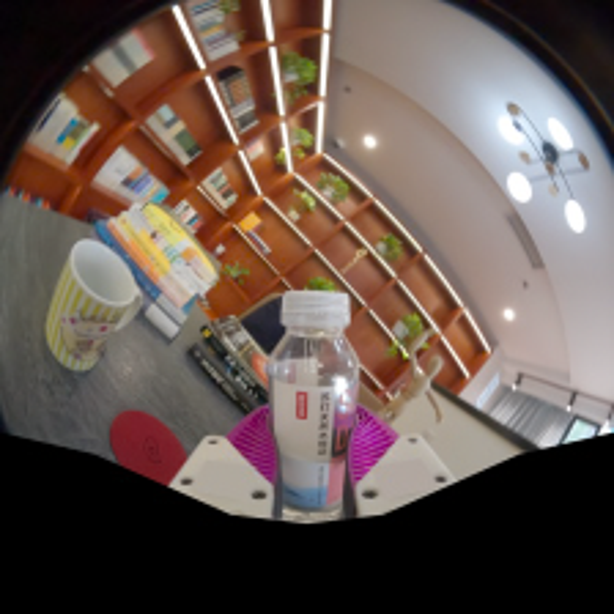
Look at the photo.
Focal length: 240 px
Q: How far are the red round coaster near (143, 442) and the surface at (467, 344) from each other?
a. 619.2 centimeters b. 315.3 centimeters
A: b
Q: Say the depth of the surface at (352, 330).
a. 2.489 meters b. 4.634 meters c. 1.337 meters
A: a
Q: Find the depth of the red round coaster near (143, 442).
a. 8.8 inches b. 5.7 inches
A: b
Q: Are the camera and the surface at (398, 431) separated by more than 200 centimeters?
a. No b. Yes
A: a
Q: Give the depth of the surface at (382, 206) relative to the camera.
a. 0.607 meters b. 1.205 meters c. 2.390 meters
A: c
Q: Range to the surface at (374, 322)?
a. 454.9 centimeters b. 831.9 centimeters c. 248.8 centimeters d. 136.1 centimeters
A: c
